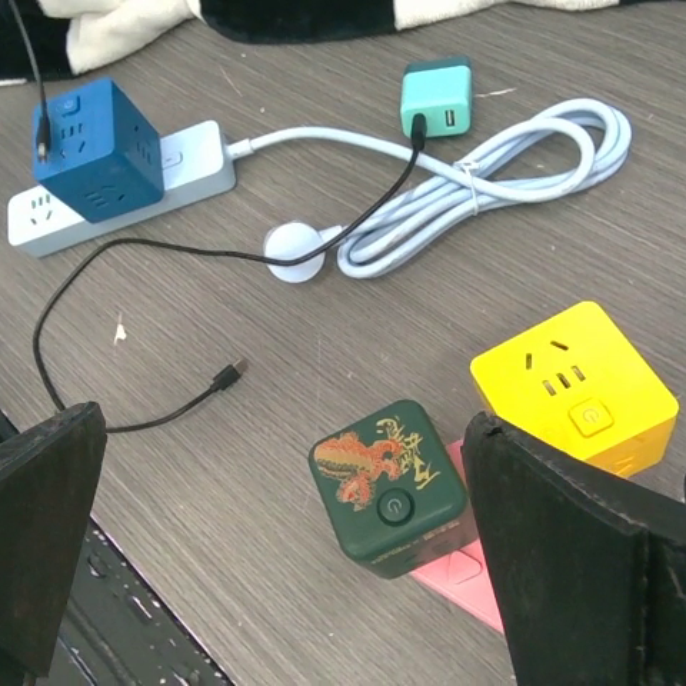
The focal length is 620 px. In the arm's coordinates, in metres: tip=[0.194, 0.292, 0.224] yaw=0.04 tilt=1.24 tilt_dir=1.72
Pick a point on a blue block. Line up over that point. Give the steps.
Blue block: pixel (100, 170)
Going straight down, the gripper lands at: (373, 487)
Offset right in the picture ≈ -0.158 m
Offset up in the picture ≈ 0.197 m
Picture right, in the arm's axes = (cos(yaw), sin(yaw)) = (cos(0.04), sin(0.04)) = (0.999, 0.040)
Picture up, in the arm's axes = (-sin(yaw), cos(yaw)) = (-0.040, 0.999)
Move = offset right · picture right + offset up · picture up = -0.158 · (0.999, 0.040) + 0.197 · (-0.040, 0.999) = (-0.166, 0.190) m
Target = tip + move = (0.194, 0.292) + (-0.166, 0.190) = (0.028, 0.482) m
Distance to move = √((-0.166)² + 0.190²) = 0.252 m
Already lined up (within 0.02 m)? 0.252 ≥ 0.02, so no
